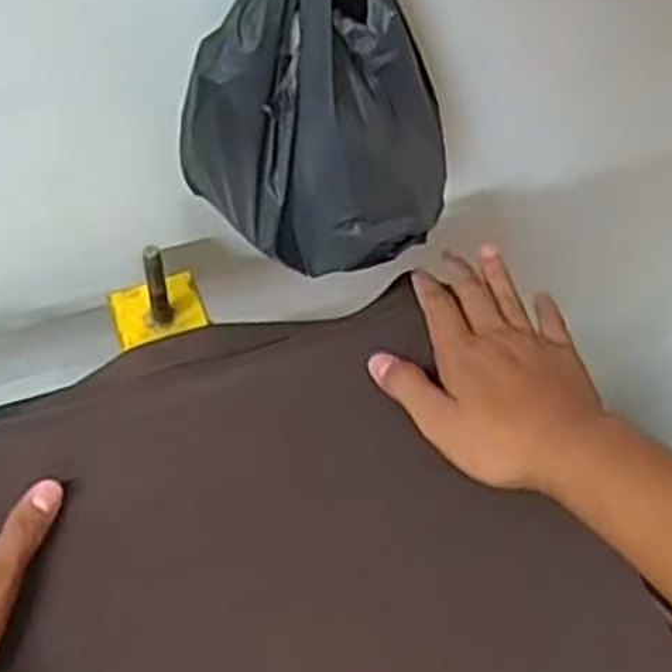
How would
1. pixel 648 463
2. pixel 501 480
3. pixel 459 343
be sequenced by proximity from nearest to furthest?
1. pixel 648 463
2. pixel 501 480
3. pixel 459 343

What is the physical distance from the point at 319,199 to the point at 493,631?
0.260 metres

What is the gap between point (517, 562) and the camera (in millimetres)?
554

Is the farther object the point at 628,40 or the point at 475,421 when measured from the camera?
the point at 628,40

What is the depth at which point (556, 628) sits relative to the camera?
1.760 ft

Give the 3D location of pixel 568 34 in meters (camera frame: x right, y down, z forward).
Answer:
(0.188, -0.244, 0.773)

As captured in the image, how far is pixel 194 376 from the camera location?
0.608 metres

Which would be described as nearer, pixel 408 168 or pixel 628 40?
pixel 408 168

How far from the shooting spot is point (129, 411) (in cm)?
58.5

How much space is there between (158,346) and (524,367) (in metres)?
0.233

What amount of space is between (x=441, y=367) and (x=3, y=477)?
262mm

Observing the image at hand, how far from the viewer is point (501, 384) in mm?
544

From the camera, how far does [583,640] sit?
53.1cm

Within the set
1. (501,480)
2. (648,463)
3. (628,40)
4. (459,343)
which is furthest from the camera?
(628,40)

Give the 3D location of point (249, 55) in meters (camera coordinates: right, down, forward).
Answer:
(-0.044, -0.143, 0.483)

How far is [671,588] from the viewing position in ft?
1.436

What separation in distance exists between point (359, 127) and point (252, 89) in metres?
0.060

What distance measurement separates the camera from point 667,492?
0.446 meters

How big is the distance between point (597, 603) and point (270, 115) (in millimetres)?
320

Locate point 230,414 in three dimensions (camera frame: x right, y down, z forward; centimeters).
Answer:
(-6.6, 4.9, 59.6)

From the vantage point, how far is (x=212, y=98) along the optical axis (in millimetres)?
503

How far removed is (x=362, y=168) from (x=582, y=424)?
0.578 feet
